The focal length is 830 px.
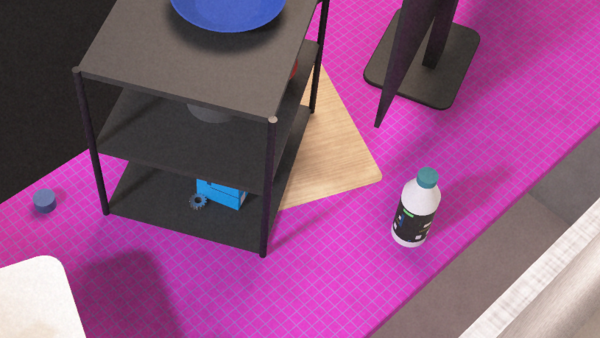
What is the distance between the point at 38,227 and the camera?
1.275 metres

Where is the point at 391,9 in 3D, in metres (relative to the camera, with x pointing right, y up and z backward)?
(0.177, 0.309, -1.616)

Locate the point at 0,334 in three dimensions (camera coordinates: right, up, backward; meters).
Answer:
(-0.369, -0.204, -1.021)

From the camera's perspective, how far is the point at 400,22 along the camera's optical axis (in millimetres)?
1101

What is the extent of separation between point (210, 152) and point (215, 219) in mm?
159

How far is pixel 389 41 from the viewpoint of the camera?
155.1 cm

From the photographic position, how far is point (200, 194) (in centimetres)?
130.7

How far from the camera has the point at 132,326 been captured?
1.191 metres

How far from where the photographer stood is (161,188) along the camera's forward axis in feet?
4.327

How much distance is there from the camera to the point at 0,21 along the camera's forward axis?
1.488 metres

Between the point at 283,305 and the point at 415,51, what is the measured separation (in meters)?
0.466

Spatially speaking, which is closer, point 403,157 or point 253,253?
point 253,253

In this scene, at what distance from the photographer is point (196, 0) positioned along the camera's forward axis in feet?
3.659

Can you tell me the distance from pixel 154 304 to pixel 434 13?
2.200 feet

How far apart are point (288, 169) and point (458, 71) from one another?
15.41 inches

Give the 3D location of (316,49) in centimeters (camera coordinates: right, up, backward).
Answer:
(2.5, 18.7, -130.3)

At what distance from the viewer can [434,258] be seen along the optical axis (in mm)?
1295

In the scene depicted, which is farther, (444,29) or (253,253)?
(444,29)

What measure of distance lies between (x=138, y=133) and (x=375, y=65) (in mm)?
515

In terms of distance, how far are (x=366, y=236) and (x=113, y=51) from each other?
0.496 metres
